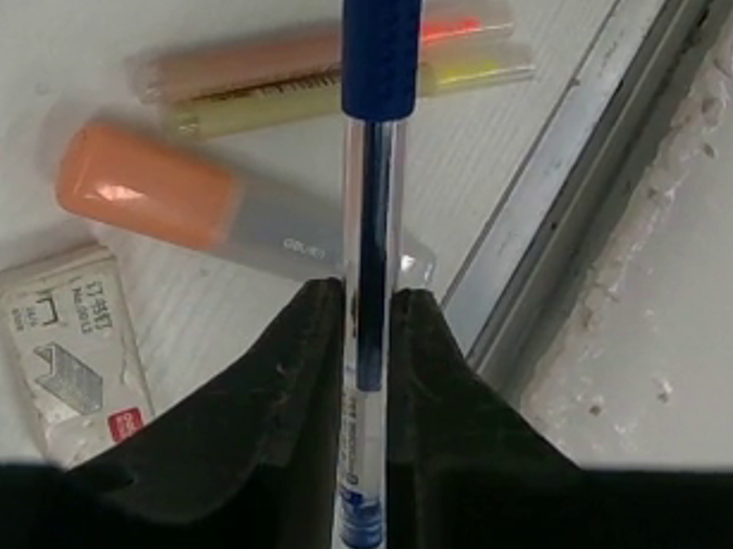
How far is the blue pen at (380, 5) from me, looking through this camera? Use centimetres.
11.4 cm

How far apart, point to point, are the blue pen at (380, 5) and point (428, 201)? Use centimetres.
18.7 cm

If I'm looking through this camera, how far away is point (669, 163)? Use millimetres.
348 mm

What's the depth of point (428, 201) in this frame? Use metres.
0.300 m

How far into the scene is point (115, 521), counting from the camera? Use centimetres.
4.3 cm

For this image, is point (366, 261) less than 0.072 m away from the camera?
no

